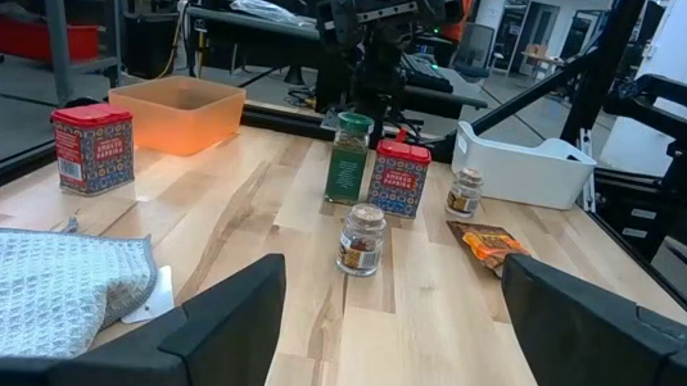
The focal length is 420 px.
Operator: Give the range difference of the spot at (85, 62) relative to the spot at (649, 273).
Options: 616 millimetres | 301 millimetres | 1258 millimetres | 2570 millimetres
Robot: 2570 millimetres
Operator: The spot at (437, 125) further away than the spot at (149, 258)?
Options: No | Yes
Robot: Yes
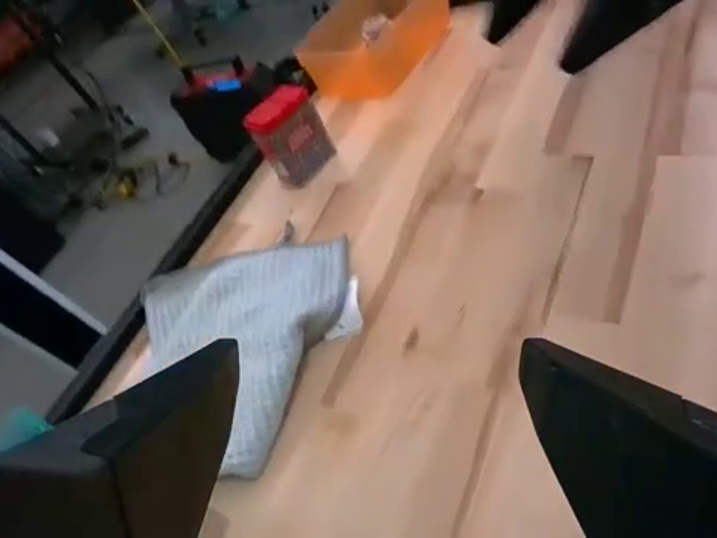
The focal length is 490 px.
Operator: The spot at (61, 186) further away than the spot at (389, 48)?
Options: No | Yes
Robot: Yes
